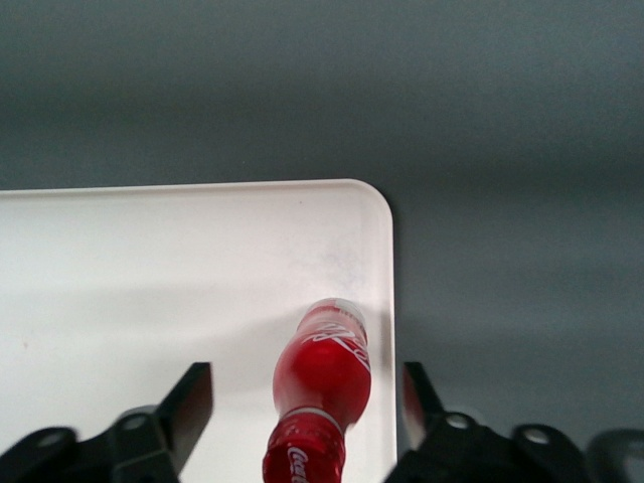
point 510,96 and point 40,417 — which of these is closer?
point 510,96

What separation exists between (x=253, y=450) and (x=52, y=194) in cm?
26.9

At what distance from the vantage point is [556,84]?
30.0 centimetres

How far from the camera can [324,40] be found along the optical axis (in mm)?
307

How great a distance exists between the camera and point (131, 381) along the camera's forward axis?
321 mm

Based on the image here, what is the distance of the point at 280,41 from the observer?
308mm

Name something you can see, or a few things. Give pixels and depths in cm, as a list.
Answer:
- tray (151, 292): 31.8 cm
- coke bottle (325, 386): 17.1 cm

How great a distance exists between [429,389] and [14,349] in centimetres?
36.3

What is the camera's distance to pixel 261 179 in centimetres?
31.2

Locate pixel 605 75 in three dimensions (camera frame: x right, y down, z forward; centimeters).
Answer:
(21.6, -12.9, 29.8)

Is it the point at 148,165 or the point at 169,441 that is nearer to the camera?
the point at 169,441

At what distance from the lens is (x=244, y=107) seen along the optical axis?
311 mm

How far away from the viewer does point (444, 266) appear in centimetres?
30.7

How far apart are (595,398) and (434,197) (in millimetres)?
205

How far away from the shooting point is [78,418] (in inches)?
12.75

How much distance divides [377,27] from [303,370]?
266 millimetres

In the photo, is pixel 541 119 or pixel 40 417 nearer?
pixel 541 119

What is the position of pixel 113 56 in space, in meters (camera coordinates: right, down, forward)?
(-0.175, -0.152, 0.314)
